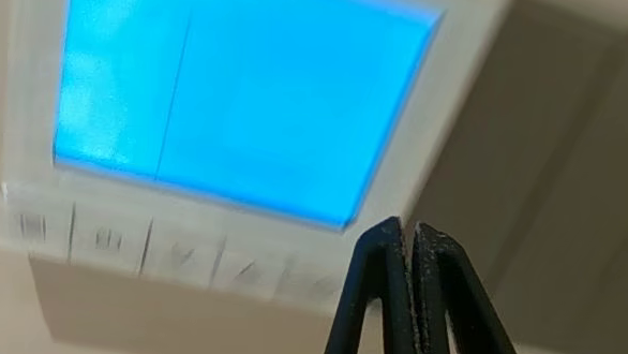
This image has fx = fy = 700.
- the spot at pixel 219,148 depth: 148 millimetres
- the spot at pixel 132,280 depth: 184 millimetres
- the panel near 244,75 depth: 140 millimetres
- the spot at pixel 475,107 depth: 149 millimetres
- the buttons near 110,240 depth: 158 millimetres
- the spot at pixel 593,97 depth: 149 millimetres
- Distance (the panel near 244,75, the spot at pixel 454,152): 49 millimetres
- nearest pick (the spot at pixel 619,254, the spot at pixel 464,59): the spot at pixel 464,59
